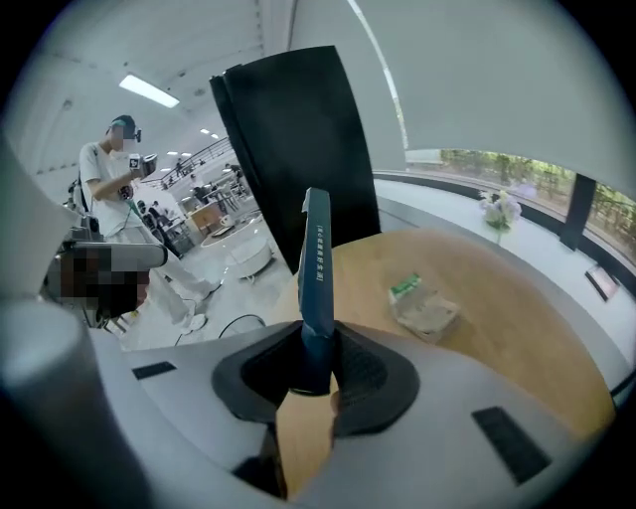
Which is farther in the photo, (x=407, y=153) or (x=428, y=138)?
(x=407, y=153)

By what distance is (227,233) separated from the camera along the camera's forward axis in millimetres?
1083

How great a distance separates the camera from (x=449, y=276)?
21.8 cm

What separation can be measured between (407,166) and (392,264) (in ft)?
2.699

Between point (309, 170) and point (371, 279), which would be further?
point (309, 170)

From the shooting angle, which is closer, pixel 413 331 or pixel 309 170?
pixel 413 331

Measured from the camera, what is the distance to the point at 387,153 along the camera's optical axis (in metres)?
0.865

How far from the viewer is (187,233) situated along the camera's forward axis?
127.60 inches

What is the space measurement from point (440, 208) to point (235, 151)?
79.6cm

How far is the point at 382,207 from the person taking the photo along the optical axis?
0.886 m

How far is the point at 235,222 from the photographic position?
48.79 inches

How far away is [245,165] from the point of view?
0.382 metres

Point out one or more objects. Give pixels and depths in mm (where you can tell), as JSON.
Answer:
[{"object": "person", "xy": [106, 168]}, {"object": "tall black panel", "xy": [297, 149], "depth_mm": 383}]

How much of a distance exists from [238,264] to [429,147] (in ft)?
4.731

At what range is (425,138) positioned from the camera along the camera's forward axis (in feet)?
1.770

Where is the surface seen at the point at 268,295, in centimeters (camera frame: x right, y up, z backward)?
(-33.5, -31.5, -99.3)

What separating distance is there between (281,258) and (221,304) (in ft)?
2.061

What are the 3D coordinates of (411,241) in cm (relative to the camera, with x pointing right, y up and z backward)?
(23.2, 2.3, -33.4)
